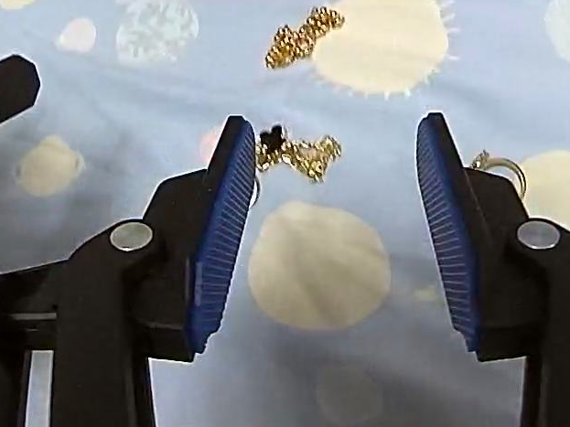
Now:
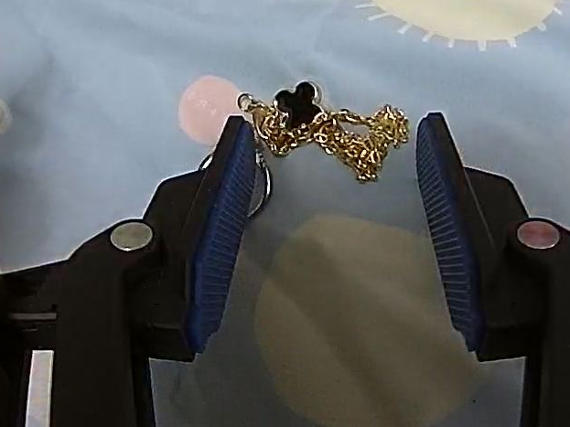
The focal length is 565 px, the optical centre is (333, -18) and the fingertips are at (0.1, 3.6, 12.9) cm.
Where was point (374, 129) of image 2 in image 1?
[319, 150]
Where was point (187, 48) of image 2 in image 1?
[202, 111]
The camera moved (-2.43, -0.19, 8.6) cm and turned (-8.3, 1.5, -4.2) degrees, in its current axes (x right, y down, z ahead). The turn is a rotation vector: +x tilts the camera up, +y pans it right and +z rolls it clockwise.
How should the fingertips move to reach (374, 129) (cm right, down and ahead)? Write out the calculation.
In image 1: (319, 150)
Lens distortion: small
Corrected for the turn = (319, 150) rotated by (8.3, -1.5, 4.2) degrees = (296, 62)
Disparity in x = 296 - 374 = -78 px
Pixels from centre = 296 - 333 = -37 px
Depth = (focal length * move right - pixels from centre * move ahead) / disparity = (565 * (-2.43) - (-37) * 8.6) / (-78) = (-1372.95 - (-318.2)) / (-78) = -1054.75 / (-78) = 13.5 cm
Right of the camera = (x - centre x) * depth / focal length = (374 - 333) * 13.5 / 565 = 1.0 cm
Down from the camera = (y - centre y) * depth / focal length = (129 - (-18)) * 13.5 / 565 = 3.5 cm
From the fingertips = (right, down, depth) - fingertips = (1.0, 3.5, 13.5) - (0.1, 3.6, 12.9) = (0.9, -0.1, 0.6) cm
Between the fingers? maybe
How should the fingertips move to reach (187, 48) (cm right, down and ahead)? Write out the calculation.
In image 1: (202, 111)
Lens distortion: too large to triangulate
Depth by eye ≈ 15.8 cm
Right of the camera = (x - centre x) * depth / focal length = (187 - 333) * 15.8 / 565 = -4.1 cm
Down from the camera = (y - centre y) * depth / focal length = (48 - (-18)) * 15.8 / 565 = 1.8 cm
From the fingertips = (right, down, depth) - fingertips = (-4.1, 1.8, 15.8) - (0.1, 3.6, 12.9) = (-4.2, -1.8, 2.9) cm
Between the fingers? no
